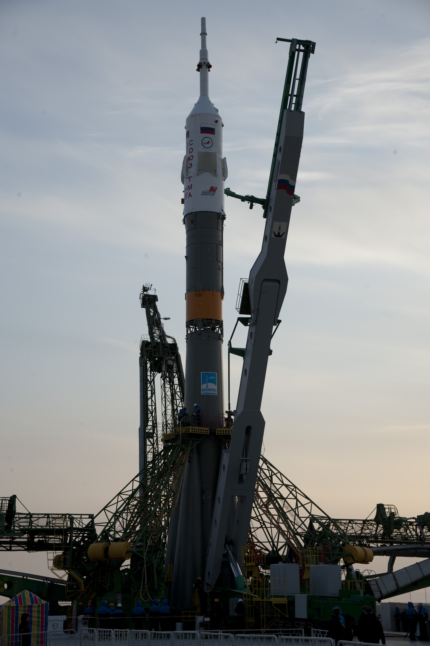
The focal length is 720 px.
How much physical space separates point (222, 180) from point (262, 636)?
2589 centimetres

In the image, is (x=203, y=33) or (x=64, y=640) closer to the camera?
(x=64, y=640)

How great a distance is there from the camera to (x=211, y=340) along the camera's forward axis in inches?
1460

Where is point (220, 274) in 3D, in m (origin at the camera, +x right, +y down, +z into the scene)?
(0.31, -2.55, 37.94)

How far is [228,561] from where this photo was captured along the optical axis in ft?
106

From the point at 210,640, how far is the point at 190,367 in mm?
20932

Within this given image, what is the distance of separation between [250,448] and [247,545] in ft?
18.5

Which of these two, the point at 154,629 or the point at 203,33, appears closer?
the point at 154,629

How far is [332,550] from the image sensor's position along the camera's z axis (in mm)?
33406

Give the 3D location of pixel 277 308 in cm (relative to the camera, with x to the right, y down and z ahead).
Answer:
(261, -59, 3016)

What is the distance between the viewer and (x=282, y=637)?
15.1 m

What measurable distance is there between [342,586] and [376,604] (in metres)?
3.59

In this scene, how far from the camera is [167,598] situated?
31609 mm

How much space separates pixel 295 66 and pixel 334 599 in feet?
67.1

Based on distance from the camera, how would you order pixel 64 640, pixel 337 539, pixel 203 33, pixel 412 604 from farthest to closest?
pixel 203 33 > pixel 337 539 > pixel 412 604 > pixel 64 640

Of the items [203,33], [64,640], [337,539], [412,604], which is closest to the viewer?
[64,640]

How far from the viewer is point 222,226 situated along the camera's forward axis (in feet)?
126

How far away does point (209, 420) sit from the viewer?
119 feet

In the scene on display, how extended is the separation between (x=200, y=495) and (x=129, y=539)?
4.03m

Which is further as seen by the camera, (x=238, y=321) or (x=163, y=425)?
(x=163, y=425)

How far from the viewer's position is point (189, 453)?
3559 cm

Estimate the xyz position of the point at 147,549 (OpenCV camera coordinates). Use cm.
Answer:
(-303, 1018, 3241)

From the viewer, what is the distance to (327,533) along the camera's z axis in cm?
3406
